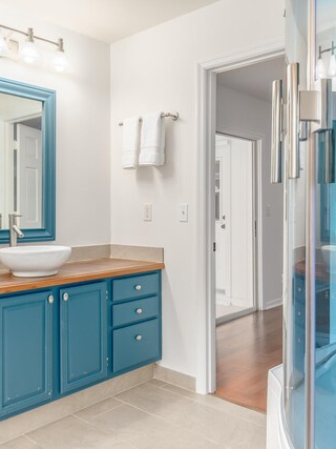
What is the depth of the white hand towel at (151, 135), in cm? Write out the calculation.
Edge pixels: (152, 112), (151, 166)
Real size ≈ 35.5 cm
Apparent size = √((152 - 151)² + (166 - 112)²) = 54 px
Focal length ≈ 420 px
Depth = focal length · real size / apparent size = 420 · 35.5 / 54 = 276.1 cm
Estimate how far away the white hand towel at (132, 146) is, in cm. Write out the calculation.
Edge pixels: (130, 117), (130, 169)
Real size ≈ 35.5 cm
Apparent size = 169 - 117 = 52 px
Depth = focal length · real size / apparent size = 420 · 35.5 / 52 = 286.7 cm
